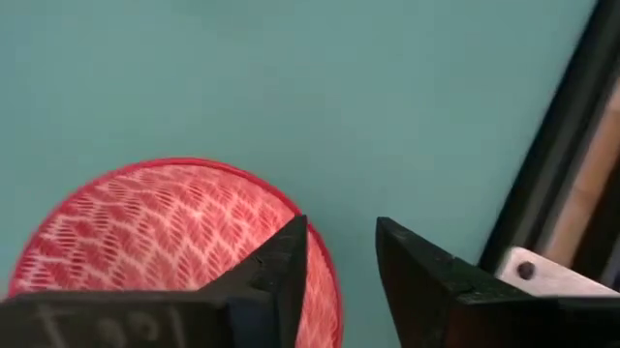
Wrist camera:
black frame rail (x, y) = 552,165
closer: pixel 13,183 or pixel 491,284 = Pixel 491,284.
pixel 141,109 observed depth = 172 mm.
